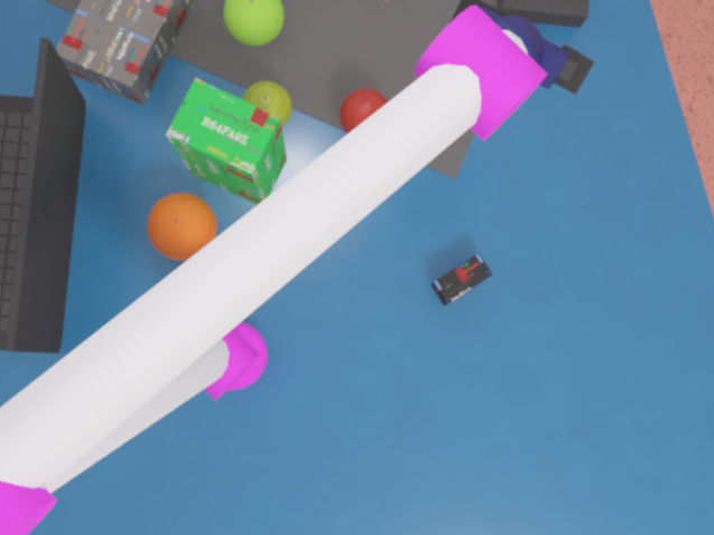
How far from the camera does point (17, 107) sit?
946 millimetres

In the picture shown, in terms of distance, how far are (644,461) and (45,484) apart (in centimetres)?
76.1

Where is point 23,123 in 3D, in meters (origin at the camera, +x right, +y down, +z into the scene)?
(-0.403, -0.175, 0.943)

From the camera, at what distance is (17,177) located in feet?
3.06

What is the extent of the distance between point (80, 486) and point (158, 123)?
446mm

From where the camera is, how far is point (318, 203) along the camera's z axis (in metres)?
0.45

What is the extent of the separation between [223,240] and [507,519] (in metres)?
0.64

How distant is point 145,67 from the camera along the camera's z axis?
91.6 centimetres

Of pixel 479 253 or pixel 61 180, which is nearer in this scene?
pixel 61 180

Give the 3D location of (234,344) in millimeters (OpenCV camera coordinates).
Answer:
(-116, 74, 734)

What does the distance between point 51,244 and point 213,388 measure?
0.26 metres

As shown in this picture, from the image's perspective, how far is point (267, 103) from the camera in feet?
3.00

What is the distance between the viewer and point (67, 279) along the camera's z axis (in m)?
0.93

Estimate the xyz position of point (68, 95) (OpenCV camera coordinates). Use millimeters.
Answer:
(-320, -192, 865)

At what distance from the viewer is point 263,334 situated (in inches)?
36.91

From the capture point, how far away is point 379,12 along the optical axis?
0.99 m

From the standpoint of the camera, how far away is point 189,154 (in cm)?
83.6

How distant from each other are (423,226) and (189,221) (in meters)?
0.29

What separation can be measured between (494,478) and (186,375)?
46.2 centimetres
